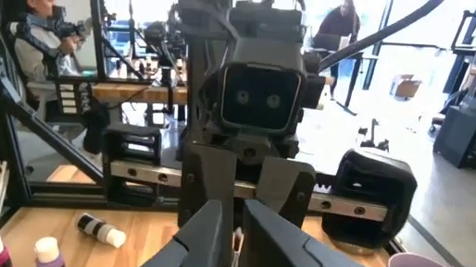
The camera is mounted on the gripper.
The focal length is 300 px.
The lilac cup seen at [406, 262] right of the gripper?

yes

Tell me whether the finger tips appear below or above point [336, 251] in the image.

above

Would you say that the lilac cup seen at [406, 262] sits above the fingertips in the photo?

no

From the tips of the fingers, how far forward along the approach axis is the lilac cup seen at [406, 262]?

around 8.1 inches

